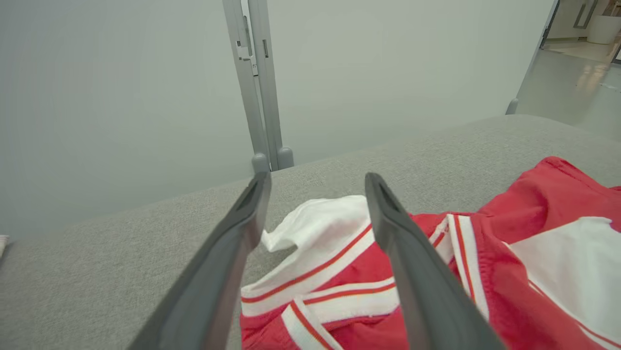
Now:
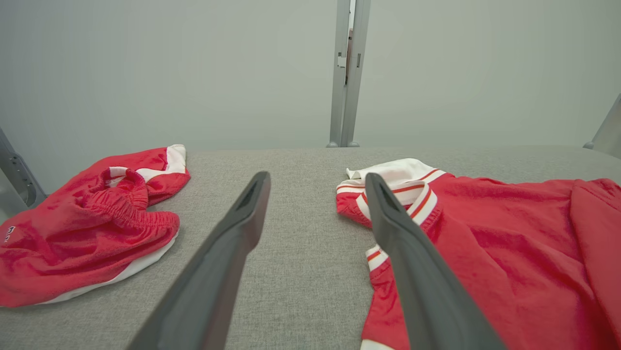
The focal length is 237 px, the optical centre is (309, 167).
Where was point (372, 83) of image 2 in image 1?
[289, 75]
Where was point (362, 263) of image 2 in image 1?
out of view
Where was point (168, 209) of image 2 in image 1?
out of view
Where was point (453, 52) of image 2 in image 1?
[376, 25]
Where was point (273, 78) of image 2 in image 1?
[154, 87]
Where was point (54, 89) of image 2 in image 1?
out of view
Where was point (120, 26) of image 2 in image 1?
out of view
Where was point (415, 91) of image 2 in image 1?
[341, 76]
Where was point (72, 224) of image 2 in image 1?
out of view
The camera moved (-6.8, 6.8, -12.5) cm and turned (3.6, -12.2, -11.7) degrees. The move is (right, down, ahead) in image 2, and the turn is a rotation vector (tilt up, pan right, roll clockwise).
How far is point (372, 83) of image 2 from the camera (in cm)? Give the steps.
Match in image 1: (289, 75)
Lens distortion: small
Corrected for the turn = (289, 75) rotated by (-3.6, 12.2, 11.7) degrees = (357, 94)
Disparity in x = 357 − 372 = -15 px
Pixels from centre = 357 − 309 = 48 px
Depth = (focal length × move right − pixels from centre × move ahead) / disparity = (237 × (-6.8) − 48 × (-12.5)) / (-15) = (-1611.6 − (-600)) / (-15) = -1011.6 / (-15) = 67.4 cm
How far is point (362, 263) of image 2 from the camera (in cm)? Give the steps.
Match in image 1: out of view, so can't triangulate
Estimated depth ≈ 21.7 cm
